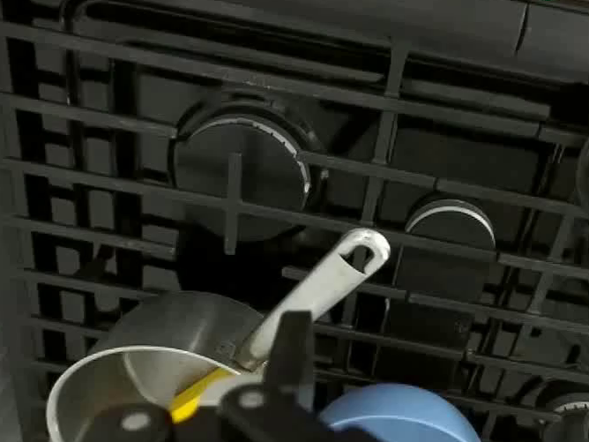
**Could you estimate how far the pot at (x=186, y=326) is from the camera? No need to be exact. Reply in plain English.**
The camera sees the pot at (x=186, y=326) at a depth of 48cm.

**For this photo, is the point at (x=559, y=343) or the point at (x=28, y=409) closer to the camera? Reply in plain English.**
Of the point at (x=28, y=409) and the point at (x=559, y=343), the one nearer the lens is the point at (x=559, y=343).

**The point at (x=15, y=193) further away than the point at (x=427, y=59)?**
Yes.

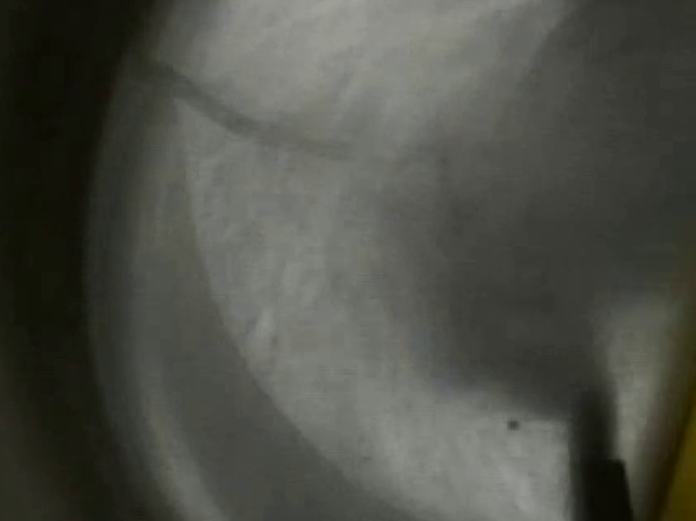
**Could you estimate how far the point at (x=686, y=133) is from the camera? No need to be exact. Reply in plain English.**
The camera sees the point at (x=686, y=133) at a depth of 15cm.

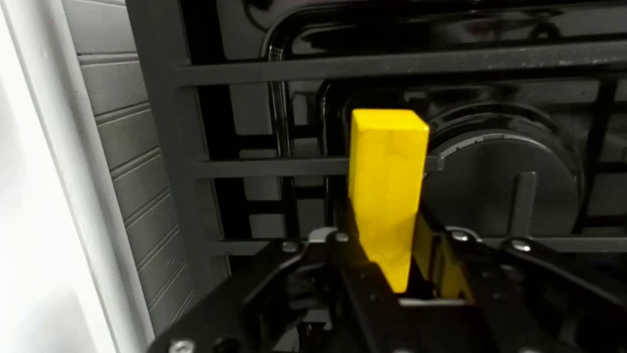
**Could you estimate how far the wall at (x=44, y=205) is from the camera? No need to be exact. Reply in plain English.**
The camera sees the wall at (x=44, y=205) at a depth of 23cm.

